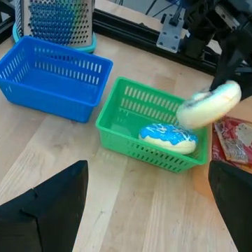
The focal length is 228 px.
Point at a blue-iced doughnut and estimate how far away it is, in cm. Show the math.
Position in the image: (167, 137)
Opposite edges: (142, 127), (196, 146)
Span in pixels = sqrt((196 - 142)^2 + (146 - 127)^2) = 57 px
Physical span ≈ 7.7 cm
Depth = focal length * physical span / span in pixels = 228 * 7.7 / 57 = 30.8 cm
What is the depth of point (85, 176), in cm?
10.1
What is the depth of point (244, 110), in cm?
40.3
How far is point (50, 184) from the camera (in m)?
0.08
